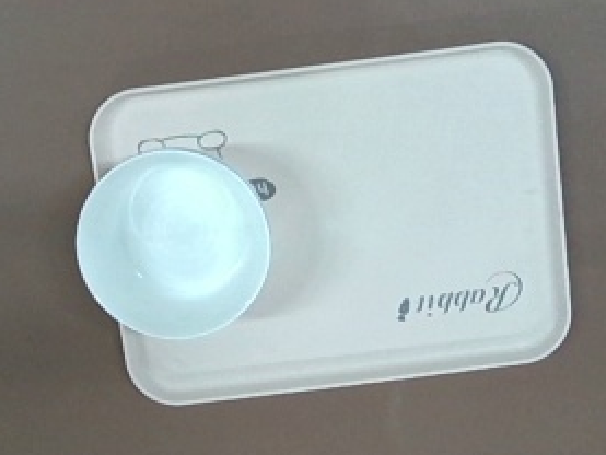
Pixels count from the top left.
> How far is pixel (x=77, y=79) away from pixel (x=71, y=9)?
1) 0.046 m
2) 0.023 m
3) 0.190 m
4) 0.094 m
1
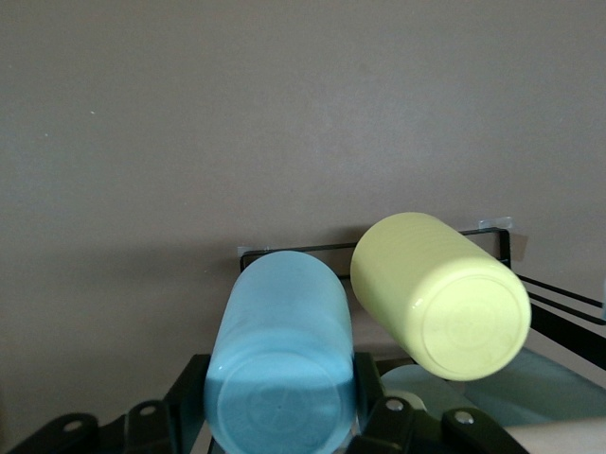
> How far is pixel (x=199, y=337) away from pixel (x=406, y=292)?
1) 0.340 m
2) 0.208 m
3) 0.128 m
4) 0.554 m
2
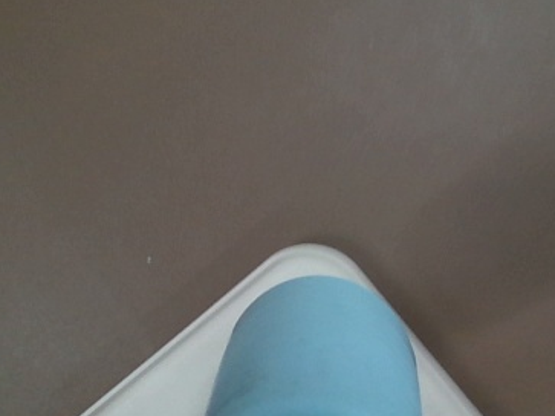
> How far is pixel (x=512, y=360) away from pixel (x=98, y=283)?
1) 0.153 m
2) 0.098 m
3) 0.237 m
3
